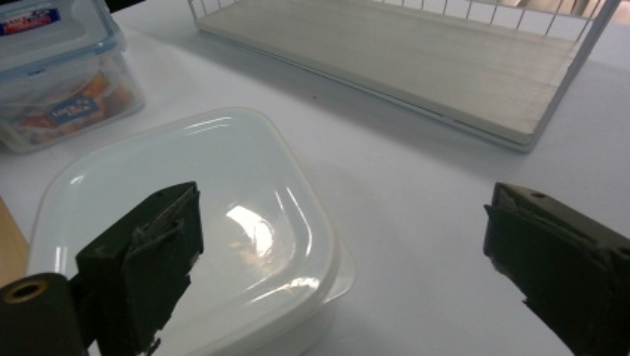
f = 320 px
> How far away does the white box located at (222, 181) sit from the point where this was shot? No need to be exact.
Approximately 0.23 meters
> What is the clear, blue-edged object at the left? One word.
Container
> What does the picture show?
Dark gripper jaws are over a white table holding a white lidded container, a clear container with a blue-edged lid, and a white wire rack with a pale flat base.
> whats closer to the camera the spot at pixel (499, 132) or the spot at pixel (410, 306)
The spot at pixel (410, 306)
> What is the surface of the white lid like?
Smooth and shiny
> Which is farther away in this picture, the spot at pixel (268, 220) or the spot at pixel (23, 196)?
The spot at pixel (23, 196)
